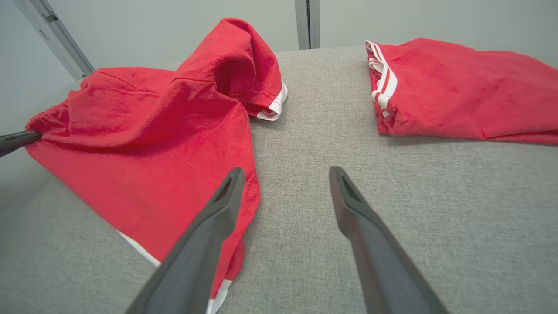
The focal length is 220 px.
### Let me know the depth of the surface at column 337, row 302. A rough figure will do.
roughly 14 cm

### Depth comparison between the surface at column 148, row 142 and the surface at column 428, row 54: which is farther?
the surface at column 428, row 54

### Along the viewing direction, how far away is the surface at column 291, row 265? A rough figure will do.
roughly 16 cm

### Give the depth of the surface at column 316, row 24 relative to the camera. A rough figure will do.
roughly 70 cm

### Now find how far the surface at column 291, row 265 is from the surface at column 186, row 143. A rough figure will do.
roughly 16 cm

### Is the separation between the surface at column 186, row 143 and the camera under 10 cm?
no

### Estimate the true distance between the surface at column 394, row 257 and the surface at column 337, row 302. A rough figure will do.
roughly 10 cm

